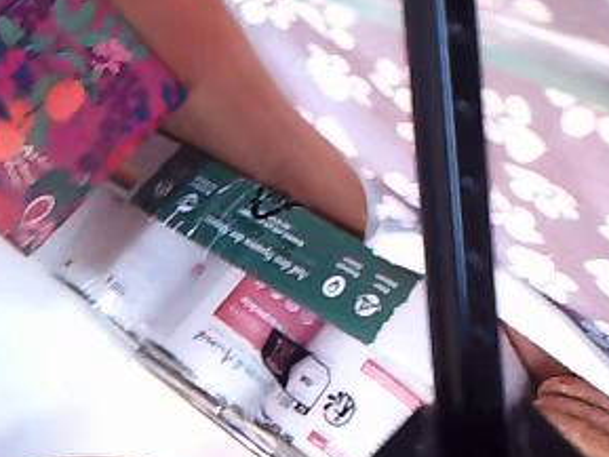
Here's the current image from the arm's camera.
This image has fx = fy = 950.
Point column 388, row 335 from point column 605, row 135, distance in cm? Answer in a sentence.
It comes to 25.5cm.

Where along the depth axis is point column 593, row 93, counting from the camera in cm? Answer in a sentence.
Point column 593, row 93 sits about 25.2cm away.

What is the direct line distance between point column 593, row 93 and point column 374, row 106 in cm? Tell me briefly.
Looks like 12.4cm.

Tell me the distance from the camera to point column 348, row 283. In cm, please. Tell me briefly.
Looks like 53.3cm.

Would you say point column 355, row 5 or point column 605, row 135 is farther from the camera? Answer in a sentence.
I think point column 355, row 5.

